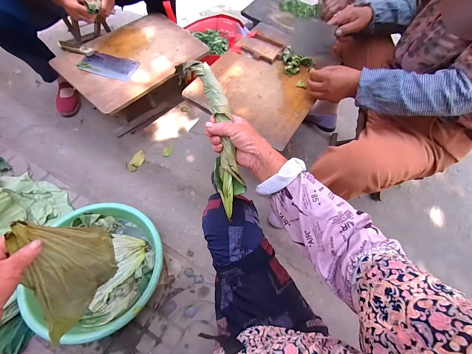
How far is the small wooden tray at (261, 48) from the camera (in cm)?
77.3
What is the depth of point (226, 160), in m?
0.393
